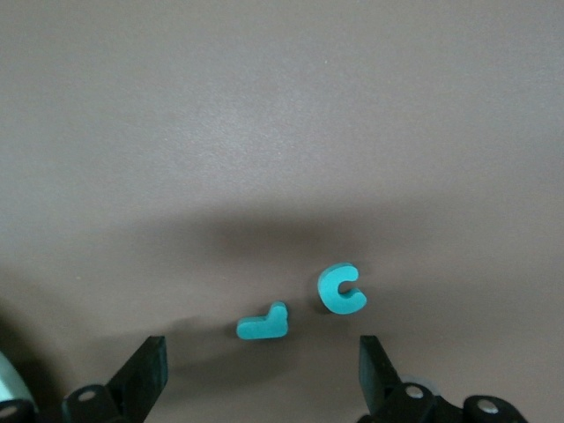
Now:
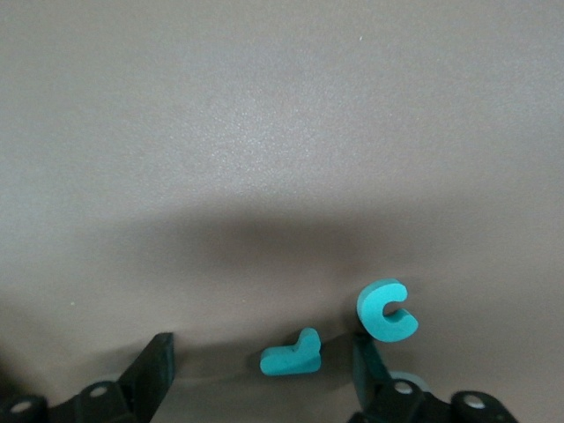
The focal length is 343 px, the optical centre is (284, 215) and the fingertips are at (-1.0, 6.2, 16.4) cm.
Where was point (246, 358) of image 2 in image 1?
[225, 325]
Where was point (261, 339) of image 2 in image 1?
[238, 310]
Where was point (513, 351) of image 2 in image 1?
[448, 323]
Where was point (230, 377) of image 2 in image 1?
[211, 341]
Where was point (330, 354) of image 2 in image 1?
[295, 322]
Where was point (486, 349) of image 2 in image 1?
[425, 322]
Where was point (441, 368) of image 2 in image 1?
[386, 337]
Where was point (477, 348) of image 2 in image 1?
[416, 321]
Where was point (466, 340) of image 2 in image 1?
[407, 314]
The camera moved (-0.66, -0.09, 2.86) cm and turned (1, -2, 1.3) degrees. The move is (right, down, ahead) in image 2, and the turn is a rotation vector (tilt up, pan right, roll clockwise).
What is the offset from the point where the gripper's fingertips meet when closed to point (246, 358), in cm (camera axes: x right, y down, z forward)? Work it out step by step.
Same point in image 1: (225, 325)
Lens distortion: small
With the camera's turn undone = (225, 325) rotated by (-1, 2, -1.3) degrees = (240, 332)
Disparity in y = 332 - 358 = -26 px
Pixels from centre = 332 - 215 = 117 px
Depth = (focal length * move down - pixels from centre * move ahead) / disparity = (343 * (-0.09) - 117 * 2.86) / (-26) = (-30.87 - 334.62) / (-26) = -365.49 / (-26) = 14.1 cm
Right of the camera = (x - centre x) * depth / focal length = (246 - 284) * 14.1 / 343 = -1.6 cm
Down from the camera = (y - centre y) * depth / focal length = (358 - 215) * 14.1 / 343 = 5.9 cm
Offset = (right, down, depth) - fingertips = (-1.6, 5.9, 14.1) - (-1.0, 6.2, 16.4) = (-0.6, -0.3, -2.3) cm
If I closed now, would that point be between the fingertips? yes
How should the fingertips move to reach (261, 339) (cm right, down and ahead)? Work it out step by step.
Same point in image 1: (238, 310)
Lens distortion: small
With the camera's turn undone = (238, 310) rotated by (-1, 2, -1.3) degrees = (252, 317)
Disparity in y = 317 - 339 = -22 px
Pixels from centre = 317 - 215 = 102 px
Depth = (focal length * move down - pixels from centre * move ahead) / disparity = (343 * (-0.09) - 102 * 2.86) / (-22) = (-30.87 - 291.72) / (-22) = -322.59 / (-22) = 14.7 cm
Right of the camera = (x - centre x) * depth / focal length = (261 - 284) * 14.7 / 343 = -1.0 cm
Down from the camera = (y - centre y) * depth / focal length = (339 - 215) * 14.7 / 343 = 5.3 cm
Offset = (right, down, depth) - fingertips = (-1.0, 5.3, 14.7) - (-1.0, 6.2, 16.4) = (0.0, -0.9, -1.7) cm
If I closed now, would that point be between the fingertips? maybe
